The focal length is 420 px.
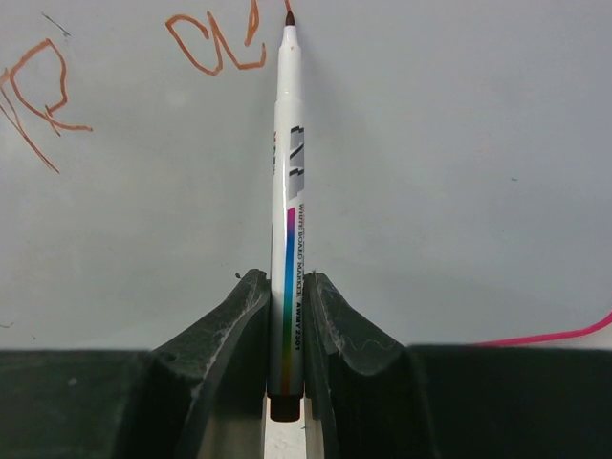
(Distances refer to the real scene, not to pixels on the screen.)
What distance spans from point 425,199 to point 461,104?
0.153ft

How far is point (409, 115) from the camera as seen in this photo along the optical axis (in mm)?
172

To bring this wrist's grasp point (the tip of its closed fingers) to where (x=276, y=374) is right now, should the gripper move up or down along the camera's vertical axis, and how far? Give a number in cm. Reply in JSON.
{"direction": "down", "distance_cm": 2.2}

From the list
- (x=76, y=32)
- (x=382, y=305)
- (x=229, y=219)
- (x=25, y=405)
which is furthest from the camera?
(x=382, y=305)

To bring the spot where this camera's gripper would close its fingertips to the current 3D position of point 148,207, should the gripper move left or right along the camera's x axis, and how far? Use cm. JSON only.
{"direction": "left", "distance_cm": 7.0}

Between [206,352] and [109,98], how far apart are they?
5.33 inches

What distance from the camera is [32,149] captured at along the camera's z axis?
18.2 cm

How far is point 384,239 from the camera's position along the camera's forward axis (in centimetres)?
21.3

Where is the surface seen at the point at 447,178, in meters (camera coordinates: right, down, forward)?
(0.064, -0.023, 0.191)

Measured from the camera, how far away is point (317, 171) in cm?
18.8

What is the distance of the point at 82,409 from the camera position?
2.9 cm

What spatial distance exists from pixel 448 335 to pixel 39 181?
0.793 feet

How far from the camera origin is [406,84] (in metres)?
0.165

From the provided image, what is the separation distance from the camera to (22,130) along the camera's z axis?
0.177 meters

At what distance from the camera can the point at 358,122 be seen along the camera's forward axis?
17.4 cm

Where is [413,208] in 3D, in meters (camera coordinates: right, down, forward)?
(0.052, -0.010, 0.201)

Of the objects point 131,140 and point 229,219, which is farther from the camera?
point 229,219

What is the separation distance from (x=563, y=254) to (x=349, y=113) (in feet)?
0.461

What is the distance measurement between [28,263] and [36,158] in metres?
0.071

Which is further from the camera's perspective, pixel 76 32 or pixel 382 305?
pixel 382 305

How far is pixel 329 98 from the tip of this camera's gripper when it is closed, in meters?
0.075

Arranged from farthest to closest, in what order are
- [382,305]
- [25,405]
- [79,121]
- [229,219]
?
1. [382,305]
2. [229,219]
3. [79,121]
4. [25,405]

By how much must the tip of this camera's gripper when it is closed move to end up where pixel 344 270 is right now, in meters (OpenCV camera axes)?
(0.028, 0.004, 0.076)

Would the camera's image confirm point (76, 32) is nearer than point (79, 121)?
Yes

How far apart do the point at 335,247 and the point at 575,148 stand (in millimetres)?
116

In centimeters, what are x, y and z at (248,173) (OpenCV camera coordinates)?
(-2.6, -2.6, 18.9)

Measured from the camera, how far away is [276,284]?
12.3 centimetres
